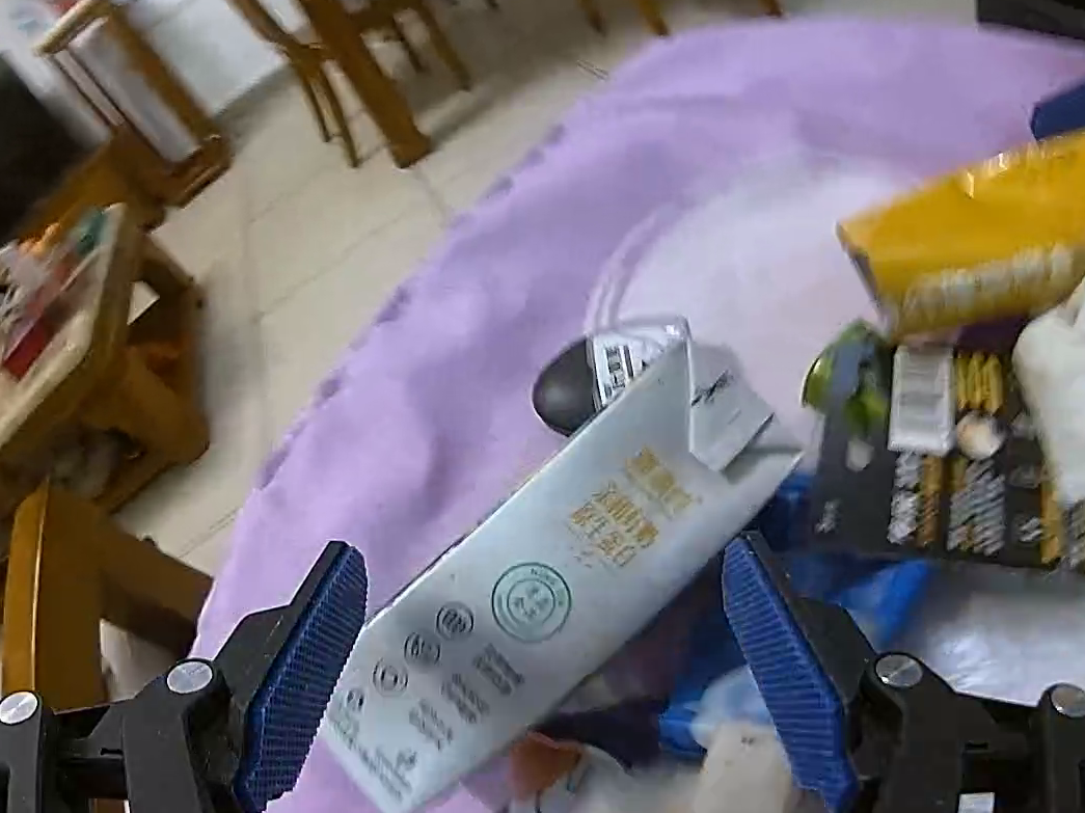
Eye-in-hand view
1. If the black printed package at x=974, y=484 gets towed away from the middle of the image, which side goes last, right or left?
left
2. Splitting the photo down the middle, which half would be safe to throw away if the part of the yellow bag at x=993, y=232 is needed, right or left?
left
